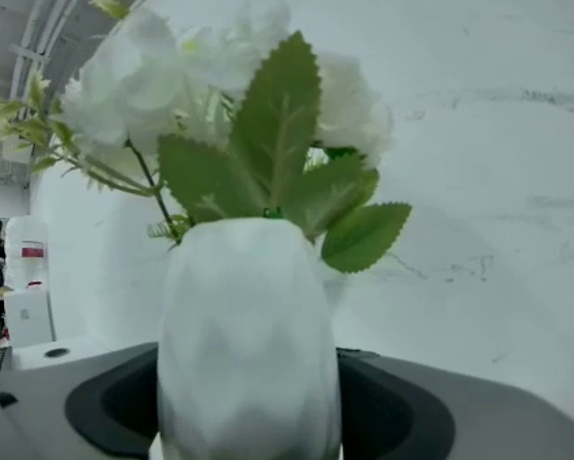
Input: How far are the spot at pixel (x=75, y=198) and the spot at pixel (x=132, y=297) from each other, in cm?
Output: Around 60.4 cm
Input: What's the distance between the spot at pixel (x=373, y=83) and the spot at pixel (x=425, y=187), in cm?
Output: Around 11.0 cm
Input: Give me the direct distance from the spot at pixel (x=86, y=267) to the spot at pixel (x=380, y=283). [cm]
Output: Around 69.4 cm
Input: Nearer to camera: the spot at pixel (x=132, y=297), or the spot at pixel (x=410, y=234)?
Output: The spot at pixel (x=410, y=234)
